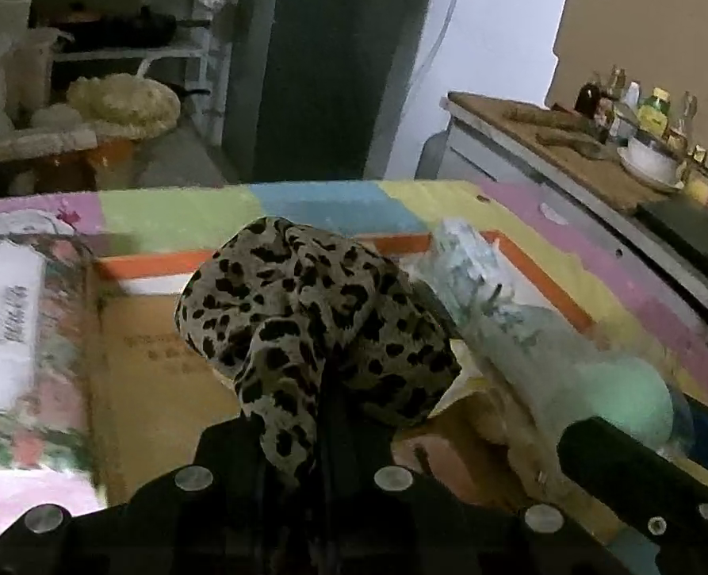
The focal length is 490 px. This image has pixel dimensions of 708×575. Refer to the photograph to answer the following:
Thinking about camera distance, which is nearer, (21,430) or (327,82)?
(21,430)

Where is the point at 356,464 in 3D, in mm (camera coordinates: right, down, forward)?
(1, 32, 84)

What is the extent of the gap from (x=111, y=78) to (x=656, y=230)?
4.175 feet

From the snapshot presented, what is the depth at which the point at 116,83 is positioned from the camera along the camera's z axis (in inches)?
40.36

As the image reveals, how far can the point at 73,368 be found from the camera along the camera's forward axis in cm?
16.0

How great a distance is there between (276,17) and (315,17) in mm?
166

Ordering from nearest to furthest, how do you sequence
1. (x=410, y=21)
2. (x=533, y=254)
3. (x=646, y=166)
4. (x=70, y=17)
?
(x=533, y=254) < (x=646, y=166) < (x=70, y=17) < (x=410, y=21)

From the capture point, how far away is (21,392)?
137 millimetres

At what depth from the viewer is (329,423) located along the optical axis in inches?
3.72

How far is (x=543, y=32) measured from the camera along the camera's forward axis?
145.6 centimetres

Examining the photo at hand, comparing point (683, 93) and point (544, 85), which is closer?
point (683, 93)

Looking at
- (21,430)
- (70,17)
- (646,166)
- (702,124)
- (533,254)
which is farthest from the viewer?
(70,17)

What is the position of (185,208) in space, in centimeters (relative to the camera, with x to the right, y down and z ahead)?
(-13.2, -6.2, 36.2)

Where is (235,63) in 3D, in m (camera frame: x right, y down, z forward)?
(-0.503, -0.986, 1.932)

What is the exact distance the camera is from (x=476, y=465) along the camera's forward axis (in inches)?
9.07

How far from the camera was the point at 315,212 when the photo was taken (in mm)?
402

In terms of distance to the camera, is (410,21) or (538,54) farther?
(410,21)

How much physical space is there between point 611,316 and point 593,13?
4.492 feet

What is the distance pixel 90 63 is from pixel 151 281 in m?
1.763

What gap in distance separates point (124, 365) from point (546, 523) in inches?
8.53

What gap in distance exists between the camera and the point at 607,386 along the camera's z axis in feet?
0.439

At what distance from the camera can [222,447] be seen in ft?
0.283

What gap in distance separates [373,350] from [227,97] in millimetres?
2192
